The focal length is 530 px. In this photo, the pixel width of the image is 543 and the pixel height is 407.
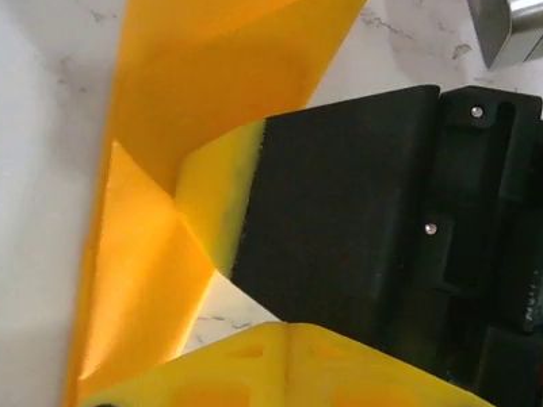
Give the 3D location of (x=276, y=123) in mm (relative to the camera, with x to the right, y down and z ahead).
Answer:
(1, -17, 113)

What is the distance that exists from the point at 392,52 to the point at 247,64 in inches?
2.73

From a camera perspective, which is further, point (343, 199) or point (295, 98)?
point (295, 98)

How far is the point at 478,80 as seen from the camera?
234mm

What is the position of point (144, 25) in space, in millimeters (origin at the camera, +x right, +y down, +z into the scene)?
(-33, -47, 138)

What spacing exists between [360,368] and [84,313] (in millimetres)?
83

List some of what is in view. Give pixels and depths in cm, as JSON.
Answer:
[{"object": "paper plane", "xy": [218, 42], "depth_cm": 15.0}]

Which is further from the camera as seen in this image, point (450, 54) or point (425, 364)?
point (450, 54)

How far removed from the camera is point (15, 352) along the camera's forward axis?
0.124 meters

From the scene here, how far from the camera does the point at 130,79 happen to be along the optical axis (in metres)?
0.136

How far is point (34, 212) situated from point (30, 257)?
1.0 cm

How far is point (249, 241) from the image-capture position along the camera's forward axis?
0.368 feet

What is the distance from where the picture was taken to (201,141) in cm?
14.8

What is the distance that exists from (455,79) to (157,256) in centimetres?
15.1

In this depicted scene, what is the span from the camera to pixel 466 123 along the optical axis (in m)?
0.106

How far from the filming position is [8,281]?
122 millimetres

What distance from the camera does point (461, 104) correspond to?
10.6 centimetres

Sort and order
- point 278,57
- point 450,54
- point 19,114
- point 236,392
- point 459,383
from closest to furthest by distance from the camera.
point 236,392, point 459,383, point 19,114, point 278,57, point 450,54
